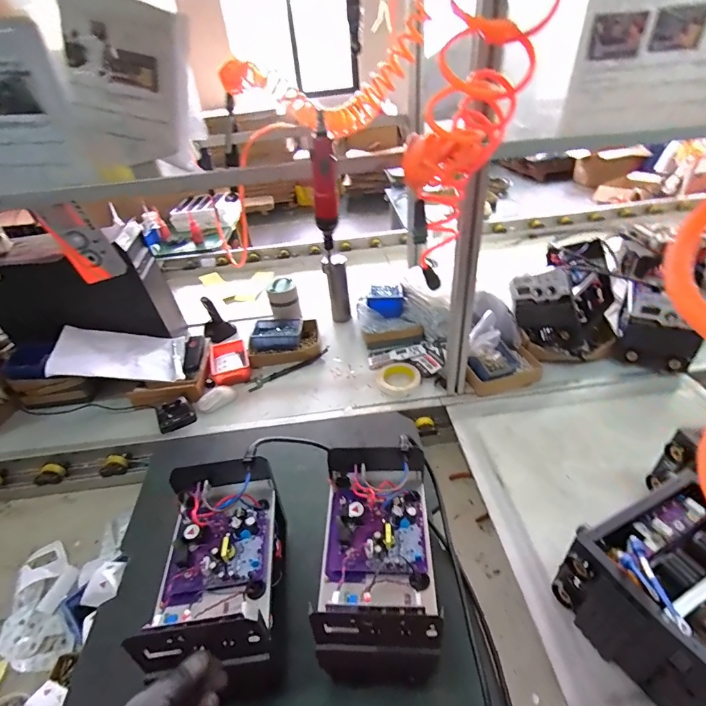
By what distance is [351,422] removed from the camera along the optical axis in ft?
3.027

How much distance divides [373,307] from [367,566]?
731 mm

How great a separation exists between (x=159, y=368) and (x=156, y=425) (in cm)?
15.7

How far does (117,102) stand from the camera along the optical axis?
53.8 centimetres

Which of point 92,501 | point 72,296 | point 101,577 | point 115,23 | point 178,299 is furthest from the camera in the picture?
point 178,299

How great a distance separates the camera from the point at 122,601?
0.641 metres

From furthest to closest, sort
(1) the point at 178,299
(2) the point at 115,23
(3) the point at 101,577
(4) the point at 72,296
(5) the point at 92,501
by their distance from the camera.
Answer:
(1) the point at 178,299 → (4) the point at 72,296 → (5) the point at 92,501 → (3) the point at 101,577 → (2) the point at 115,23

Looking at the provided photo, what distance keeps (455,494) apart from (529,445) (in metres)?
0.183

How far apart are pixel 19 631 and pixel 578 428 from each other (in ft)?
3.658

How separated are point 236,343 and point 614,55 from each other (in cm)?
97.8

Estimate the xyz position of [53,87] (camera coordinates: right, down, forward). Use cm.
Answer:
(-38.9, -34.6, 51.5)

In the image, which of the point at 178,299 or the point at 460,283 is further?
the point at 178,299

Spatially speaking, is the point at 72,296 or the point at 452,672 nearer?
the point at 452,672

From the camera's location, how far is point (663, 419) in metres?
0.871

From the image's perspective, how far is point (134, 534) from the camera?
2.391 ft

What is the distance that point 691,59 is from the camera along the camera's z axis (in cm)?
58.8

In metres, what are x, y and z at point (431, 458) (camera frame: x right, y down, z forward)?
(0.182, 0.243, 0.914)

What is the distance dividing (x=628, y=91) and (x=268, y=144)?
0.753 m

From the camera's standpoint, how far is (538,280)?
3.177 feet

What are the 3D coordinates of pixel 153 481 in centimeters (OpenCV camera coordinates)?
(-41.0, 26.3, 81.3)

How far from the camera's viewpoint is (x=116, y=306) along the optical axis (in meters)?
1.025

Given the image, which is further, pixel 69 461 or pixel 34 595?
pixel 69 461

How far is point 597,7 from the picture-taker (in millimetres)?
543
